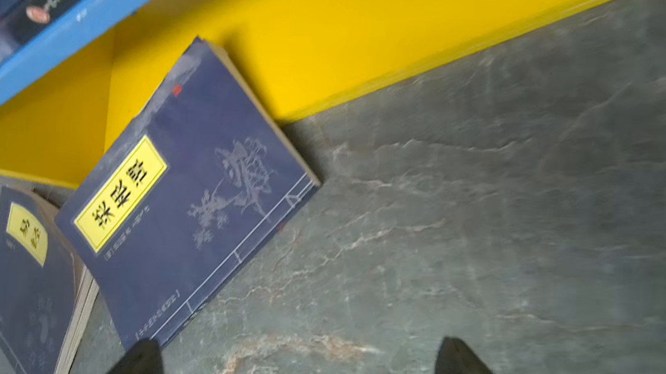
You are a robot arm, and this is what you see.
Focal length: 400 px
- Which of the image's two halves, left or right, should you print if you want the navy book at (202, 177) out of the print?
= right
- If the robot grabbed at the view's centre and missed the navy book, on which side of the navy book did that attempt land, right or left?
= right
